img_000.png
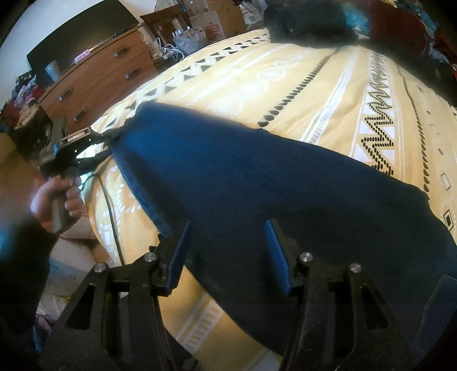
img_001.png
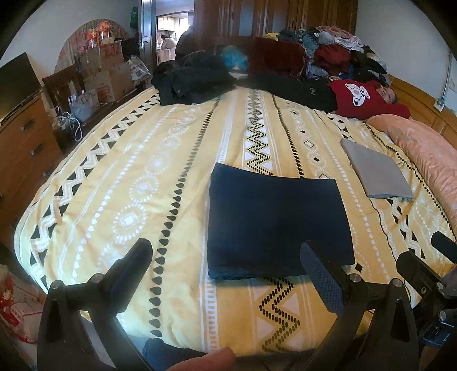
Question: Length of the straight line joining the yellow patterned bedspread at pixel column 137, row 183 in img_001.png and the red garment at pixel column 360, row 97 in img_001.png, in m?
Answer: 1.309

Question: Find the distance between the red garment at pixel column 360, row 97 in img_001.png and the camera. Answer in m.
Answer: 0.791

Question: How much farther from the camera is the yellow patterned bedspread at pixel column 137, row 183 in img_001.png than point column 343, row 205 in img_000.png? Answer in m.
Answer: 0.259

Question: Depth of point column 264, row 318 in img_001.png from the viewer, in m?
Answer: 0.234

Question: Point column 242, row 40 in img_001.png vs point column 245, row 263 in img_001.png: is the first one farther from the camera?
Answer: Yes

